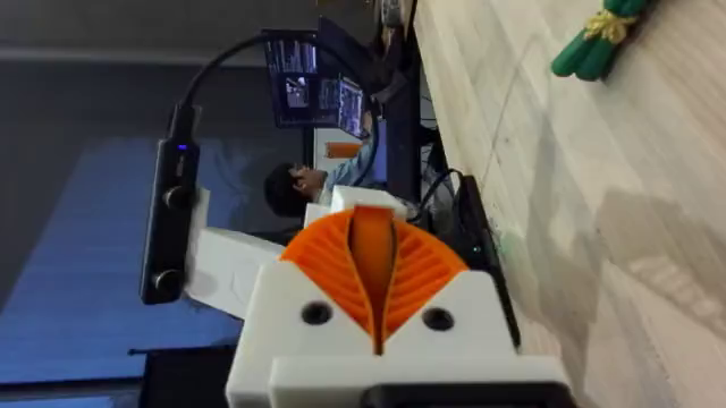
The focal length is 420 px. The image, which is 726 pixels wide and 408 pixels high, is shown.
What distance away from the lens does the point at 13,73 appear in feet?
7.572

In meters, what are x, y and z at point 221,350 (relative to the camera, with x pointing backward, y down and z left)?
(-1.644, 0.606, 0.579)

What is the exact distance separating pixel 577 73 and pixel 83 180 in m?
2.432

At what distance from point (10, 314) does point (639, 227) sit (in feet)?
7.694

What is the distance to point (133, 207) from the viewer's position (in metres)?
2.099

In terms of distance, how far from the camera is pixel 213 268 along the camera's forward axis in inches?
12.74

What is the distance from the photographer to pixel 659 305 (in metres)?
0.226

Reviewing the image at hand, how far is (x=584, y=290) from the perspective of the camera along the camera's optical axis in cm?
29.0

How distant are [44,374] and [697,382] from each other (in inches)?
87.35

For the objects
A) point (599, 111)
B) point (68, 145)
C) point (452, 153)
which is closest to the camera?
point (599, 111)

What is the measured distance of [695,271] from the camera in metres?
0.204

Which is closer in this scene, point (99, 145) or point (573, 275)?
point (573, 275)

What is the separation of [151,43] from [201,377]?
1.922 m

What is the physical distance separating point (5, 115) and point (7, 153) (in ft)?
0.812

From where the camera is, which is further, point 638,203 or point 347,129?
point 347,129

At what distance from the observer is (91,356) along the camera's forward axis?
5.824ft

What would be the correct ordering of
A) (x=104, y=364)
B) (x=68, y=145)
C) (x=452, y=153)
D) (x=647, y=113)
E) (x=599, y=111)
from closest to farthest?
(x=647, y=113)
(x=599, y=111)
(x=452, y=153)
(x=104, y=364)
(x=68, y=145)

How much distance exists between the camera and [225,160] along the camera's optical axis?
2340 millimetres

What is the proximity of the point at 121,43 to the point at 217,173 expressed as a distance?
0.975m

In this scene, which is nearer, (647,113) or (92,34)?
(647,113)

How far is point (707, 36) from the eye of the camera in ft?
0.648

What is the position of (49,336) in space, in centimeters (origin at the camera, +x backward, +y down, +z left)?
(-177.7, 59.3, 136.7)

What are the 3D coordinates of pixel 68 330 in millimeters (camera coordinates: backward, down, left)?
(-1799, 576, 1300)
